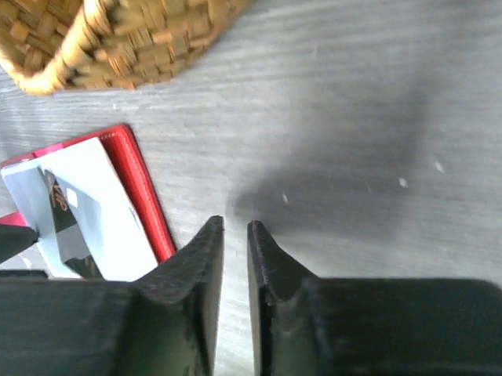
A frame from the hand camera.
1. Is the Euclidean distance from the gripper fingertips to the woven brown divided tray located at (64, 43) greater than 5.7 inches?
No
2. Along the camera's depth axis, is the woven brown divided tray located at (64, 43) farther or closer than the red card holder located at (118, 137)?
Closer
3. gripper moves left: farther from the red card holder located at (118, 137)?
No
